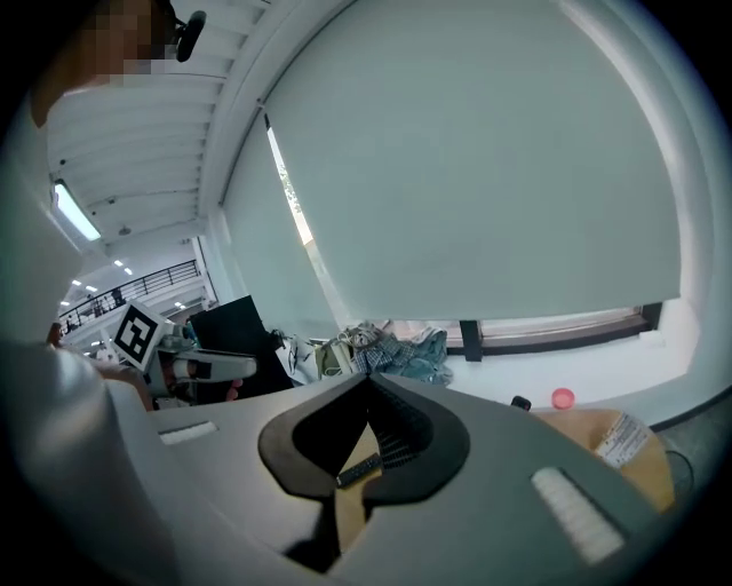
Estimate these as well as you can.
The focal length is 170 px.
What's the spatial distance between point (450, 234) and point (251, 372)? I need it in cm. roughly 68.1 centimeters
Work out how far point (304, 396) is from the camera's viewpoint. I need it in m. roughly 0.075 meters
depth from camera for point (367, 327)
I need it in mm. roughly 890 millimeters
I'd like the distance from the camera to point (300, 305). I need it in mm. roughly 1362 millimeters
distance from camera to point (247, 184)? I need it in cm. roughly 130.0 centimeters
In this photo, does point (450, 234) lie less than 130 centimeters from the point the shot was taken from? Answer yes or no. yes
